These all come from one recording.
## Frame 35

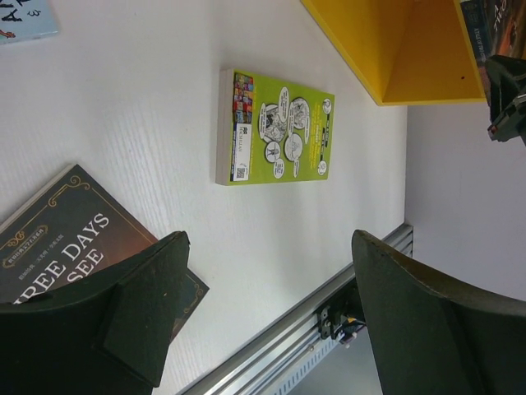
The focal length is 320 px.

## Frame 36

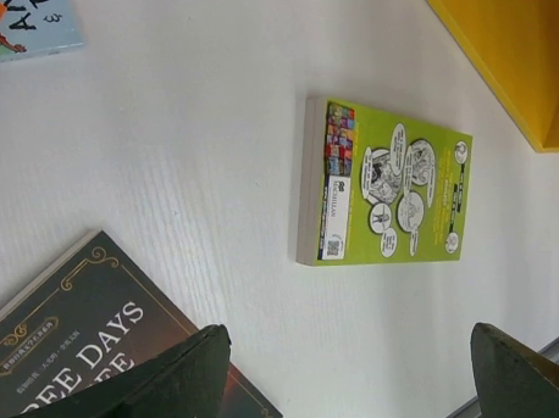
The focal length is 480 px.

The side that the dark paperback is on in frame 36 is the left.
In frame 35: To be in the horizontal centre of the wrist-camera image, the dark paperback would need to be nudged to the right.
